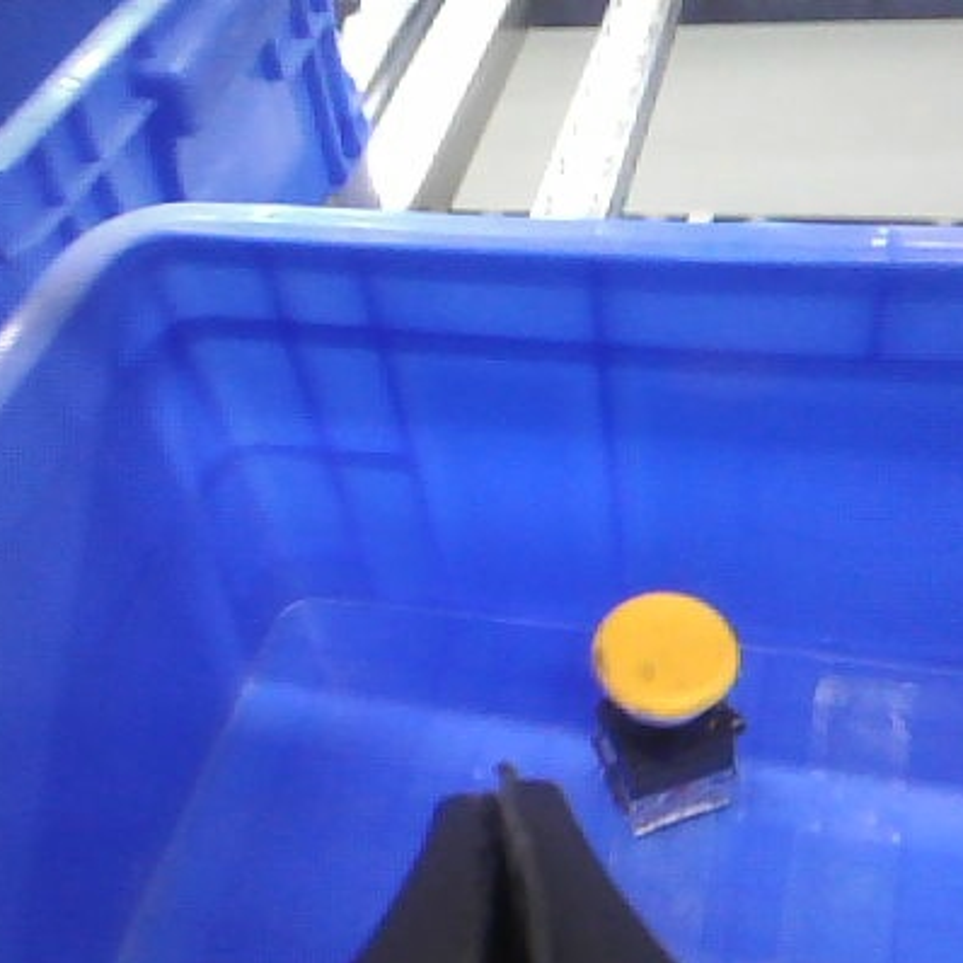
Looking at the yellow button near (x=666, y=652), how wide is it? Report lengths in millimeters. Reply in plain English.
The estimated width of the yellow button near (x=666, y=652) is 36 millimeters.
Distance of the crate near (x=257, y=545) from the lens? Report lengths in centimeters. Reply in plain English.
Seen from the camera, the crate near (x=257, y=545) lies at a depth of 39.7 centimeters.
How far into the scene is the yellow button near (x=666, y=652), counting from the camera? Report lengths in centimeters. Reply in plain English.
From where the picture was taken, the yellow button near (x=666, y=652) is about 30.4 centimeters away.
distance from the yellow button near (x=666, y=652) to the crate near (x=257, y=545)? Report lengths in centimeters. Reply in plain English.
distance from the yellow button near (x=666, y=652) to the crate near (x=257, y=545) is roughly 15.8 centimeters
